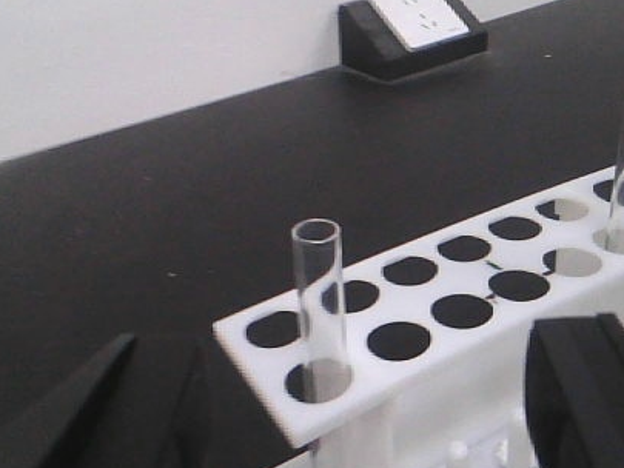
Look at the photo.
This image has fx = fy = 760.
Give me the range from the camera to the socket block near 412,23. Use cm. Tell me briefly.
79.9 centimetres from the camera.
I'd like the distance from the camera to the white test-tube rack near 427,381. Use cm. Tell me briefly.
Approximately 26.4 centimetres.
Quick one: depth of the black housing near 395,59 in cm? Answer in a sentence.
Its depth is about 77.2 centimetres.
Compute the depth of the surface at 139,93 in camera coordinates. Use cm. Answer in a sentence.
The depth is 73.4 centimetres.
What is the distance between the camera and the black tabletop near 119,231 in cm? Answer in a sentence.
It's roughly 56.1 centimetres from the lens.
So is the surface at 418,31 further from the camera than 200 centimetres, would you say?
nope
Camera distance of the surface at 139,196 in cm? Tell me briefly.
Approximately 60.8 centimetres.
